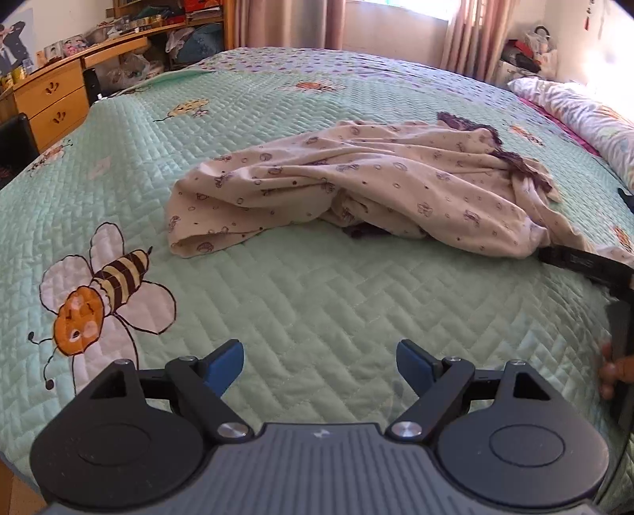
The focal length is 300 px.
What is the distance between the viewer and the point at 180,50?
149.2cm

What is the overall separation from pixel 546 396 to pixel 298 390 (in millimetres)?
132

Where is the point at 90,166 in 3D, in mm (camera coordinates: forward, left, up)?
(329, 351, 164)

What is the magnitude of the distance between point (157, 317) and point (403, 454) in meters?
0.188

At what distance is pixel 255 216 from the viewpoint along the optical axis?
0.243 metres

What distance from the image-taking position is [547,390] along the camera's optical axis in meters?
0.066

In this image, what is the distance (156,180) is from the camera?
0.273m

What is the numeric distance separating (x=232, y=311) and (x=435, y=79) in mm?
1224

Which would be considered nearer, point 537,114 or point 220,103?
point 220,103

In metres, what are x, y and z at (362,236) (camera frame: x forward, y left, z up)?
(0.255, -0.037, 0.032)

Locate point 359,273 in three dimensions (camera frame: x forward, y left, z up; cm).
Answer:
(22.8, -3.0, 0.0)

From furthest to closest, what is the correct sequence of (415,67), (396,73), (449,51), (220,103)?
(449,51) > (415,67) > (396,73) > (220,103)

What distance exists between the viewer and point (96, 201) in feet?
0.859

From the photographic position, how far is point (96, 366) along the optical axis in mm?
151

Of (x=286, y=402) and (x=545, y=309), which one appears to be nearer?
(x=286, y=402)

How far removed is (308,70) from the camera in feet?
2.607

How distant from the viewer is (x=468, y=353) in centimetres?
18.5

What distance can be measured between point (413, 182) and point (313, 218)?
9.0 centimetres

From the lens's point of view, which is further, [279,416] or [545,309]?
[545,309]

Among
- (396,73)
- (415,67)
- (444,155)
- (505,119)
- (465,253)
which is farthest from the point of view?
(415,67)

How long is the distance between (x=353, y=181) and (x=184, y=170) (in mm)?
214

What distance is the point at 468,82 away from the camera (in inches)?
42.31
